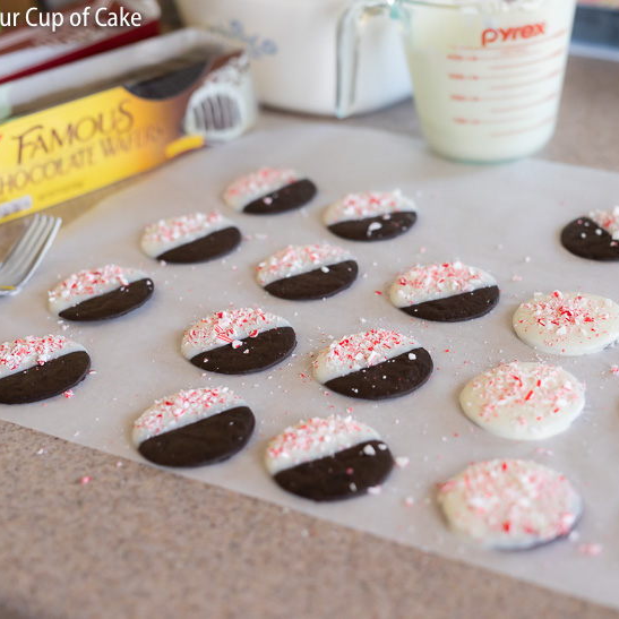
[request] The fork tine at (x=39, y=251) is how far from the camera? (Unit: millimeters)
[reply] Somewhere near 713 millimeters.
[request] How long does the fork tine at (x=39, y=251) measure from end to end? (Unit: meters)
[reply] About 0.045 meters.
